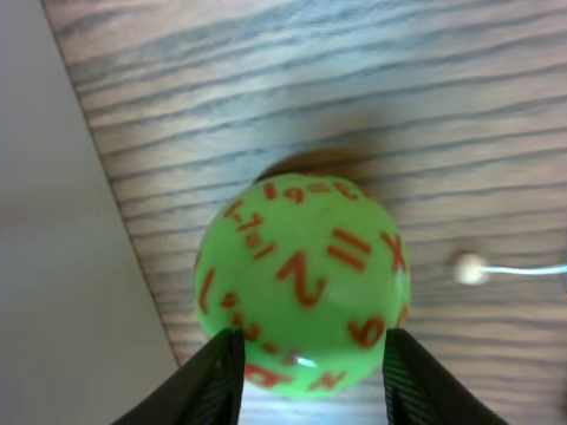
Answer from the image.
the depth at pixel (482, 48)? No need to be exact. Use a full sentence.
Seen from the camera, pixel (482, 48) lies at a depth of 5 inches.

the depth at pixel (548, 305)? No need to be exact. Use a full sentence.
Seen from the camera, pixel (548, 305) lies at a depth of 6 inches.

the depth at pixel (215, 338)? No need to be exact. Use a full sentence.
Seen from the camera, pixel (215, 338) lies at a depth of 3 inches.

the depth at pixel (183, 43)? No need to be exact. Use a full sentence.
Seen from the camera, pixel (183, 43) lies at a depth of 5 inches.

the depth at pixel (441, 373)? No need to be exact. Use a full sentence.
Seen from the camera, pixel (441, 373) lies at a depth of 3 inches.

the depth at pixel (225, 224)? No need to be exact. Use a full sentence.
Seen from the camera, pixel (225, 224) lies at a depth of 4 inches.

